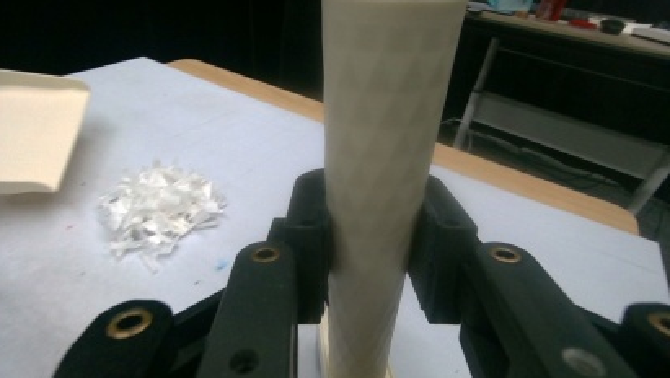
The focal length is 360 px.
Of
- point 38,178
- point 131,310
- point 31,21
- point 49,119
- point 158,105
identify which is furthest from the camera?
point 31,21

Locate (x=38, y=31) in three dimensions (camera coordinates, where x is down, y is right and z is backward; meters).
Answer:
(-0.488, -0.920, -1.097)

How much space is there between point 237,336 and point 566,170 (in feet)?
6.86

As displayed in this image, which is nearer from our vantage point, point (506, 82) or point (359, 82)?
point (359, 82)

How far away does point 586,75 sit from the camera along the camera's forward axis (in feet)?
4.35

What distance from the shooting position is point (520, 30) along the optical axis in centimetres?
95.3

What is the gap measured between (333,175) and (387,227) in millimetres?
17

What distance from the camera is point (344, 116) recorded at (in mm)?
69

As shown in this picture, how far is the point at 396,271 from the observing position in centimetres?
9.2

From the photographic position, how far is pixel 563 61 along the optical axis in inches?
52.61

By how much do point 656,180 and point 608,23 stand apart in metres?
0.66

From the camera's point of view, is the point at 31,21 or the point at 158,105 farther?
the point at 31,21

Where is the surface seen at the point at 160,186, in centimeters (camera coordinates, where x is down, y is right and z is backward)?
(-0.2, -16.9, -34.3)

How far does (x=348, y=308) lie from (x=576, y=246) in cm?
33.5

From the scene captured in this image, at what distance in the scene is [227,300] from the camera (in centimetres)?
5.9

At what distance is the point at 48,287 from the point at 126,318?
0.864ft

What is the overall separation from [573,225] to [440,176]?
144mm

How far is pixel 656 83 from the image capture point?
1.20 meters

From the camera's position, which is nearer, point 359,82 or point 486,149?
point 359,82

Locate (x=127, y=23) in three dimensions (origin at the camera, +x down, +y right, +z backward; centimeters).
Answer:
(-61.7, -77.1, -131.4)

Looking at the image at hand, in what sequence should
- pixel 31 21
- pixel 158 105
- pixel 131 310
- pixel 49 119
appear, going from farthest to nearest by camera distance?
pixel 31 21 → pixel 158 105 → pixel 49 119 → pixel 131 310

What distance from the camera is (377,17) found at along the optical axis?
2.22 inches

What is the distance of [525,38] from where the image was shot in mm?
955
